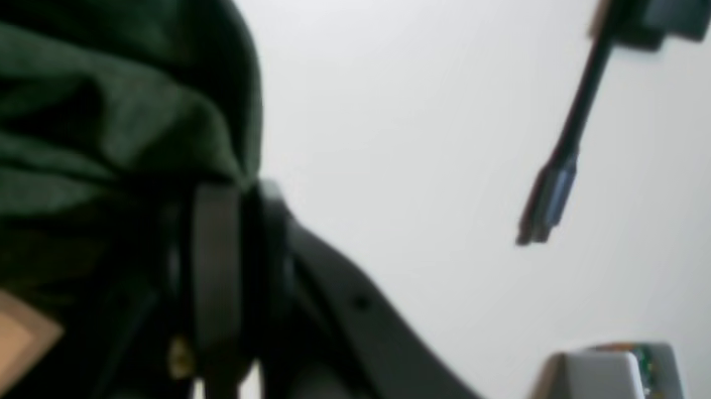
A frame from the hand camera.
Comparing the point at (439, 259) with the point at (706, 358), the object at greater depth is the point at (706, 358).
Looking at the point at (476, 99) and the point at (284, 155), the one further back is the point at (476, 99).
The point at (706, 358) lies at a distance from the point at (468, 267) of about 23.2 cm.
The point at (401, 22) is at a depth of 16.4 cm.
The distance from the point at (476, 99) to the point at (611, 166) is 8.8 cm.
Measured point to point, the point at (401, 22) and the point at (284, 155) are 4.9 cm apart.
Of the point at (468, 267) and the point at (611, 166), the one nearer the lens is the point at (468, 267).
